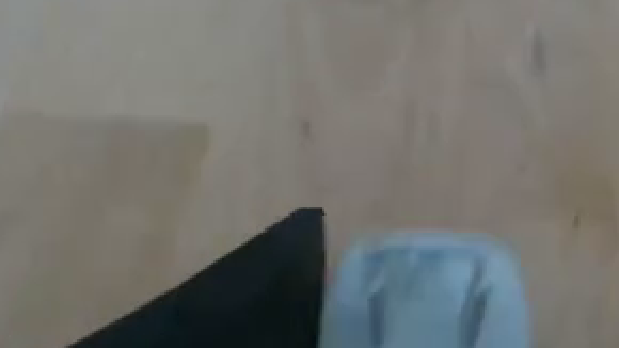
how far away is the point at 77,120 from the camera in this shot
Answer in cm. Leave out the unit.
16.7
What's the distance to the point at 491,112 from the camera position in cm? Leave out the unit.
15.7
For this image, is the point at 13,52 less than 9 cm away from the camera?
No.
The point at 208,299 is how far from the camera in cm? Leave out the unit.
7.8
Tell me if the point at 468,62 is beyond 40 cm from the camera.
No.
